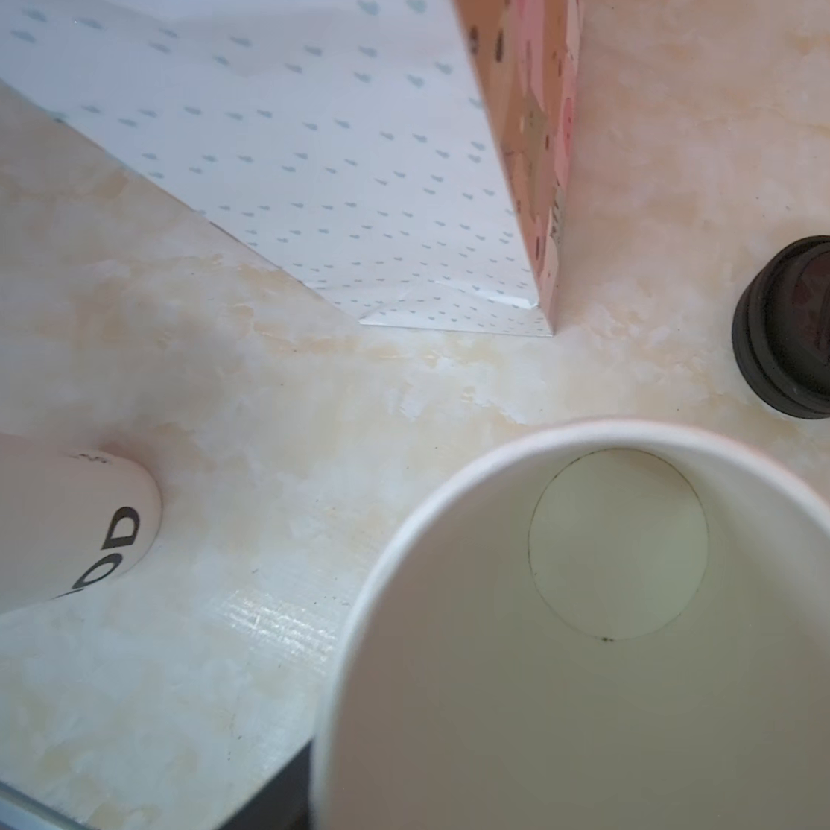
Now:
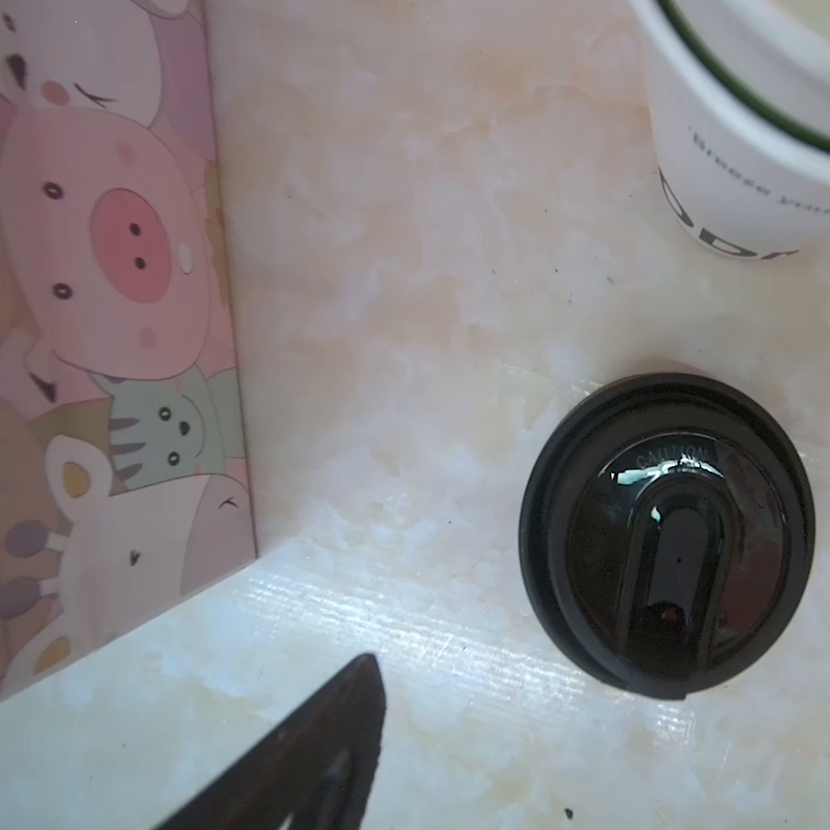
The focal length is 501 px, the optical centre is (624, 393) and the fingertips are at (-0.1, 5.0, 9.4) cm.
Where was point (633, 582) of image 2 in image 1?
[828, 320]
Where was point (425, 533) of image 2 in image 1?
[662, 334]
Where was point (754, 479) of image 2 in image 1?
out of view
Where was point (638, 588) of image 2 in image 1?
out of view
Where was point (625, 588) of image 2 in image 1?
[824, 323]
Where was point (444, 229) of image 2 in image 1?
[695, 167]
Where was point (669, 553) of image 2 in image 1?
out of view
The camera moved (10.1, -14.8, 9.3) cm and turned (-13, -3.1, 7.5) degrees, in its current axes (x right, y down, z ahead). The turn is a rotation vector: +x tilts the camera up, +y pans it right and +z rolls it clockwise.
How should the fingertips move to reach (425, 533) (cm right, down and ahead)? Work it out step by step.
In image 1: (662, 334)
Lens distortion: small
Corrected for the turn = (662, 334) rotated by (13, 3.1, -7.5) degrees = (676, 206)
Parallax in y = 206 - 533 = -327 px
Pixels from centre = 206 - 393 = -187 px
Depth = (focal length * move down - pixels from centre * move ahead) / parallax = (501 * (-14.8) - (-187) * 9.3) / (-327) = (-7414.8 - (-1739.1)) / (-327) = -5675.7 / (-327) = 17.4 cm
Right of the camera: about -6.9 cm
Down from the camera: about 4.5 cm
From the fingertips = (right, down, depth) - fingertips = (-6.9, 4.5, 17.4) - (-0.1, 5.0, 9.4) = (-6.8, -0.5, 8.0) cm
Would the fingertips close on that exact spot? no
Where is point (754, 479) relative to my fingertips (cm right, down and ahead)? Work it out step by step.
In image 1: out of view, so can't triangulate
Depth by eye: about 14.6 cm
Right of the camera = (x - centre x) * depth / focal length = (754 - 624) * 14.6 / 501 = 3.8 cm
Down from the camera = (y - centre y) * depth / focal length = (479 - 393) * 14.6 / 501 = 2.5 cm
From the fingertips = (right, down, depth) - fingertips = (3.8, 2.5, 14.6) - (-0.1, 5.0, 9.4) = (3.9, -2.5, 5.2) cm
Would the fingertips close on that exact spot? no
